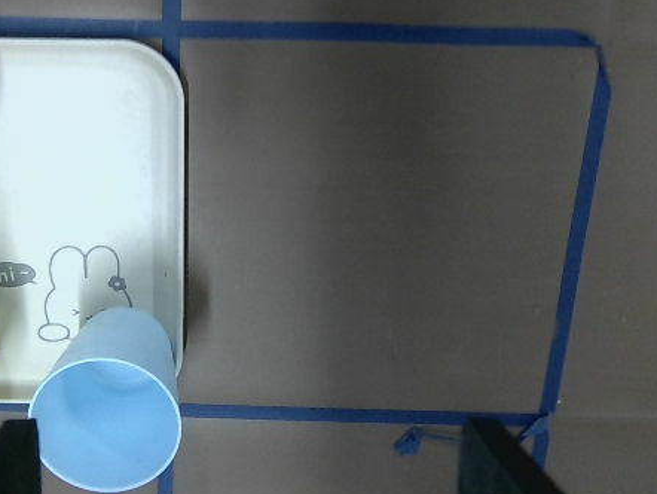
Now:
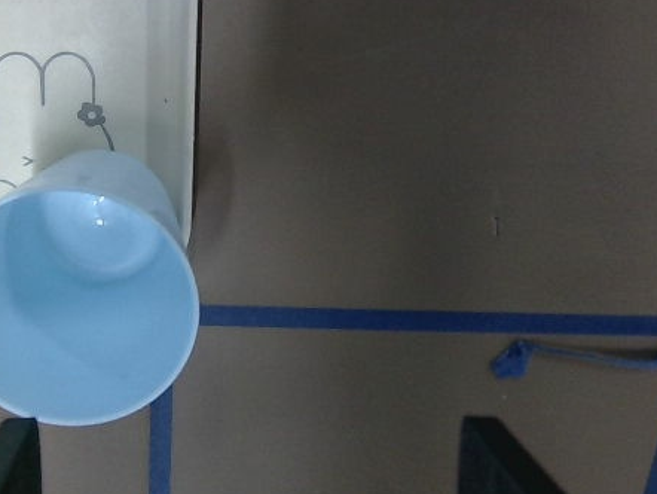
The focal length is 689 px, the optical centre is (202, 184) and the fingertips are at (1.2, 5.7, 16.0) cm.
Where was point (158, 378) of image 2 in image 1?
[158, 466]
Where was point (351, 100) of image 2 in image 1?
[287, 274]
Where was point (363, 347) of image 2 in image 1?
[304, 433]
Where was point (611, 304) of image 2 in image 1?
[477, 404]
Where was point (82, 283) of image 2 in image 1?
[112, 391]
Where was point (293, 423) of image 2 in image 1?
[257, 484]
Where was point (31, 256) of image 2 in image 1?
[79, 378]
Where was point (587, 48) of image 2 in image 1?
[444, 240]
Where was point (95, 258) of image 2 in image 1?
[120, 376]
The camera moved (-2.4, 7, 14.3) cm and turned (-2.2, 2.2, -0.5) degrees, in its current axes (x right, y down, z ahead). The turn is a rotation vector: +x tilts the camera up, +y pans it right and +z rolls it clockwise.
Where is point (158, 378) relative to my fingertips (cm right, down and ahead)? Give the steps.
Match in image 1: (158, 466)
Lens distortion: small
Corrected for the turn = (158, 466) rotated by (2.2, -2.2, 0.5) degrees = (130, 436)
Disparity in y = 436 - 378 = 58 px
Pixels from centre = 436 - 184 = 252 px
Depth = (focal length * move down - pixels from centre * move ahead) / disparity = (689 * 7 - 252 * 14.3) / 58 = (4823 - 3603.6) / 58 = 1219.4 / 58 = 21.0 cm
Right of the camera = (x - centre x) * depth / focal length = (158 - 202) * 21.0 / 689 = -1.3 cm
Down from the camera = (y - centre y) * depth / focal length = (378 - 184) * 21.0 / 689 = 5.9 cm
Offset = (right, down, depth) - fingertips = (-1.3, 5.9, 21.0) - (1.2, 5.7, 16.0) = (-2.5, 0.2, 5.0) cm
Would the fingertips close on that exact spot? no
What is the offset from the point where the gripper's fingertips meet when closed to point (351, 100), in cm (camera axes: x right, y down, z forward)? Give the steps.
Match in image 1: (287, 274)
Lens distortion: small
Corrected for the turn = (287, 274) rotated by (2.2, -2.2, 0.5) degrees = (259, 248)
Disparity in y = 248 - 100 = 148 px
Pixels from centre = 248 - 184 = 64 px
Depth = (focal length * move down - pixels from centre * move ahead) / disparity = (689 * 7 - 64 * 14.3) / 148 = (4823 - 915.2) / 148 = 3907.8 / 148 = 26.4 cm
Right of the camera = (x - centre x) * depth / focal length = (351 - 202) * 26.4 / 689 = 5.7 cm
Down from the camera = (y - centre y) * depth / focal length = (100 - 184) * 26.4 / 689 = -3.2 cm
Offset = (right, down, depth) - fingertips = (5.7, -3.2, 26.4) - (1.2, 5.7, 16.0) = (4.5, -8.9, 10.4) cm
Would the fingertips close on that exact spot? no
